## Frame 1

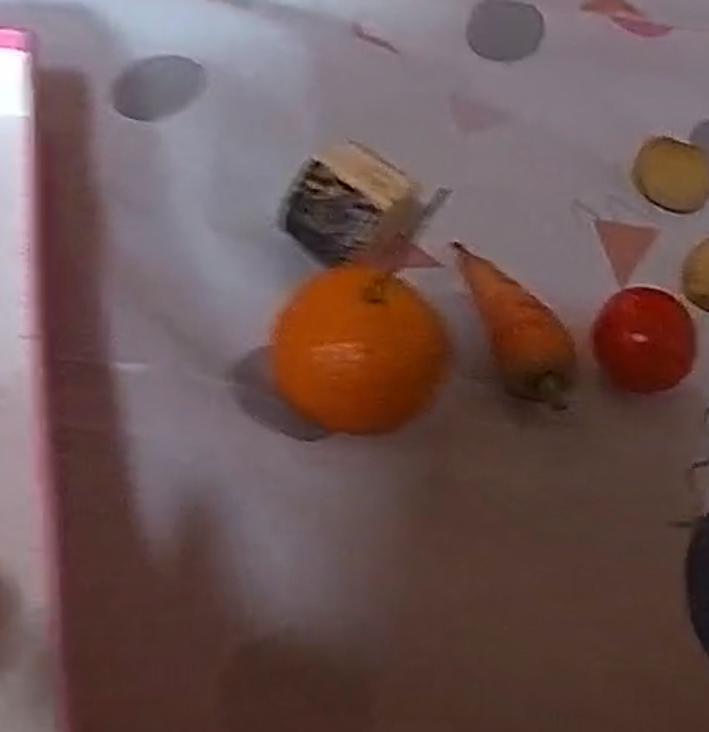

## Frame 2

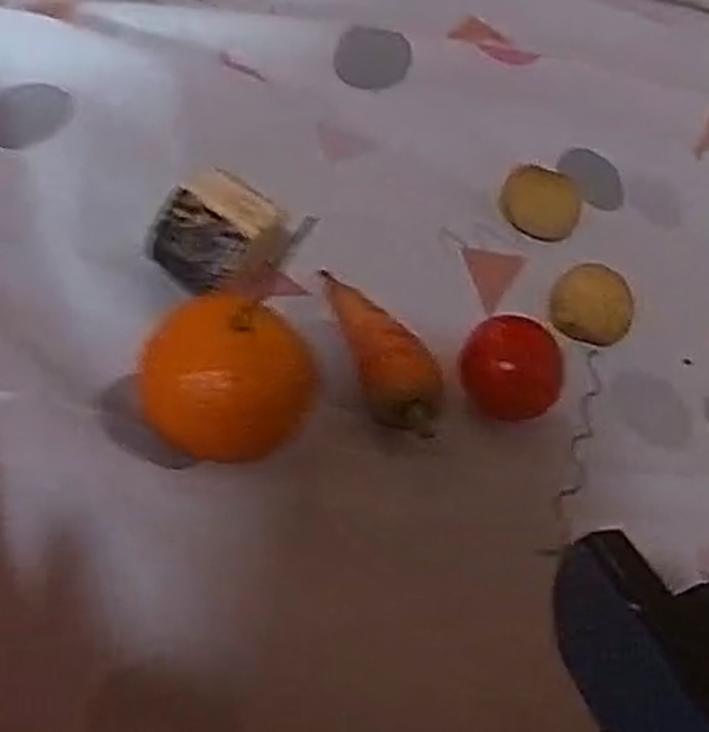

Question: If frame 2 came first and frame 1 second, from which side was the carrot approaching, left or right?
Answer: Left.

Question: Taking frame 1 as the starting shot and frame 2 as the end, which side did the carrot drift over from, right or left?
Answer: Right.

